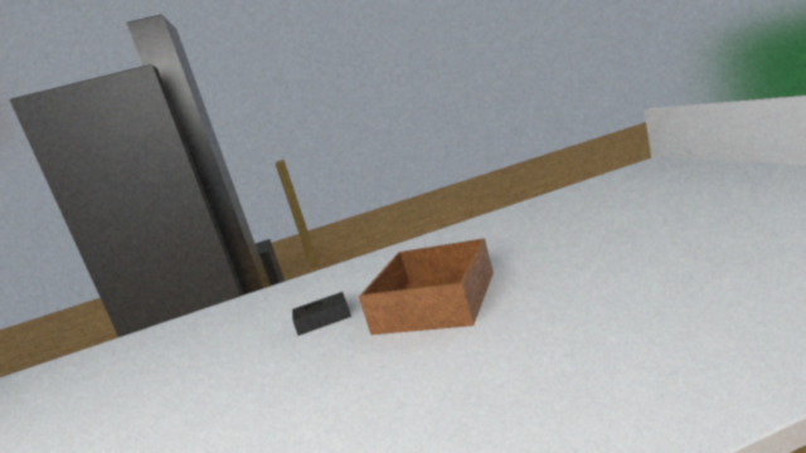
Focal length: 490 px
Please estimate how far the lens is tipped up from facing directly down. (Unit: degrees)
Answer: 76 degrees
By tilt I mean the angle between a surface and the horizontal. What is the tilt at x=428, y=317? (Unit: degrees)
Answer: 90 degrees
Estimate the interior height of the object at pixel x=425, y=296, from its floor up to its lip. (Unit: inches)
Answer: 2.5 inches
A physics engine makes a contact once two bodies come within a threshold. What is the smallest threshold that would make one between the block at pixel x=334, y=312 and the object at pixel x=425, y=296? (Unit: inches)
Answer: 2.8 inches
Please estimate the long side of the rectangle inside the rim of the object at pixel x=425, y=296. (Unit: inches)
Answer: 7.3 inches
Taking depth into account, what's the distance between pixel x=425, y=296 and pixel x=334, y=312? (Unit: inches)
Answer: 8.5 inches
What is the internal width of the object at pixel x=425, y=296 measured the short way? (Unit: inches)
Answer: 6.3 inches
